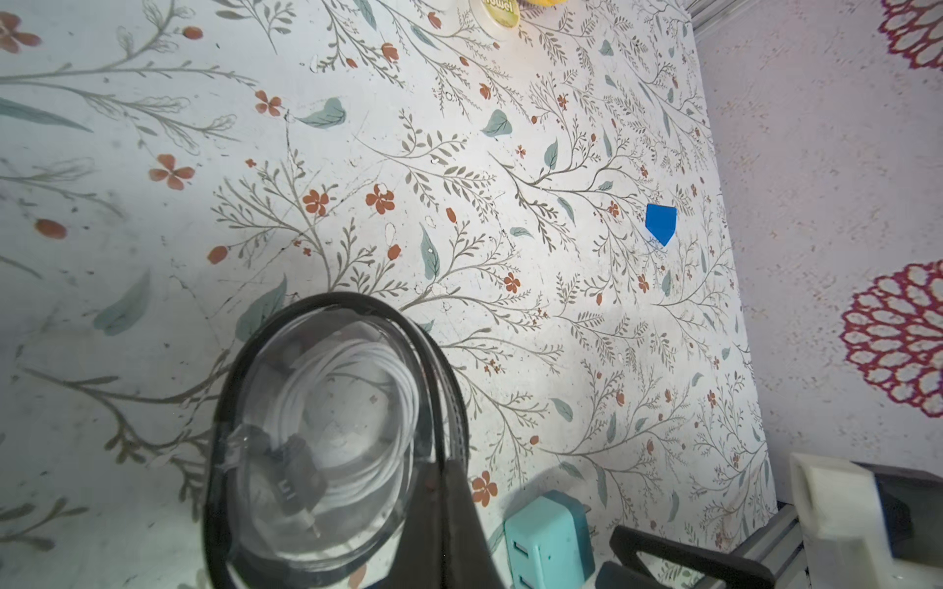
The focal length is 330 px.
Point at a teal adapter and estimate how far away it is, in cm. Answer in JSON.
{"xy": [548, 530], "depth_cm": 18.4}
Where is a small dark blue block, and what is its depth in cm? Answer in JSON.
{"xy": [659, 215], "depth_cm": 36.3}
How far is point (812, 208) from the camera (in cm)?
45.9
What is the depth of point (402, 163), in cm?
19.7
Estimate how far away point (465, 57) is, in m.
0.242
